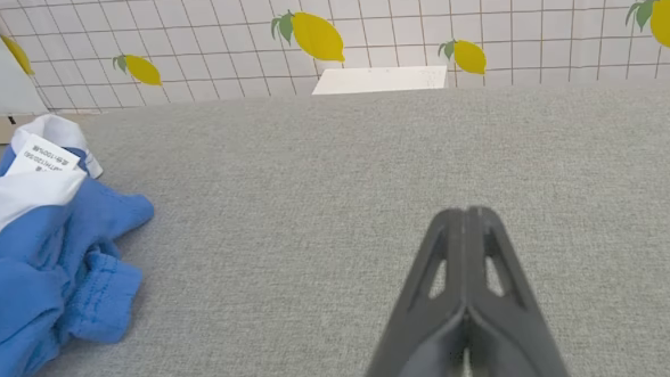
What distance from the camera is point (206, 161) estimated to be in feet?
1.322

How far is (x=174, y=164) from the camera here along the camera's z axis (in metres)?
0.410

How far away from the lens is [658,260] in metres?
0.244

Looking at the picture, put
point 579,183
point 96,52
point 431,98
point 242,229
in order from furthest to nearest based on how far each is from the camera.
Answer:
point 96,52
point 431,98
point 242,229
point 579,183

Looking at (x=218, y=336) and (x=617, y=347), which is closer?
(x=617, y=347)

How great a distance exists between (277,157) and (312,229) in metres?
0.087

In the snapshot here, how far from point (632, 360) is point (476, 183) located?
0.136 meters

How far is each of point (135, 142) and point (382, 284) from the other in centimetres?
26.2

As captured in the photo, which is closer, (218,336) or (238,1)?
(218,336)

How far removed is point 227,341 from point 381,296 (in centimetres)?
7.3

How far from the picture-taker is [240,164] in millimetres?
391

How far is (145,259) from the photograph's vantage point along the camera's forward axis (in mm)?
329

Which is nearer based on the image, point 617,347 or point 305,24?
point 617,347

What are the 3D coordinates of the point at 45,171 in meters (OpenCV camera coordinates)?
(-0.132, -0.008, 0.284)

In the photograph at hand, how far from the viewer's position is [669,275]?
0.235 meters

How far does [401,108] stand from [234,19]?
24.96 inches

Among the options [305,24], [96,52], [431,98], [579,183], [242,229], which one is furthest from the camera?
[96,52]

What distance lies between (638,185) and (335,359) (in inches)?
7.49

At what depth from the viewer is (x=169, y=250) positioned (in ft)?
1.084

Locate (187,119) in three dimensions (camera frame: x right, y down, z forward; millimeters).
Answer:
(-117, -57, 476)

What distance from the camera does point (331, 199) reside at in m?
0.335

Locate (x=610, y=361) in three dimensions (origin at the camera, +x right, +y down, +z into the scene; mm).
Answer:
(112, 71, 212)

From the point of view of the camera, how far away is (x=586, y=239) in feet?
0.868
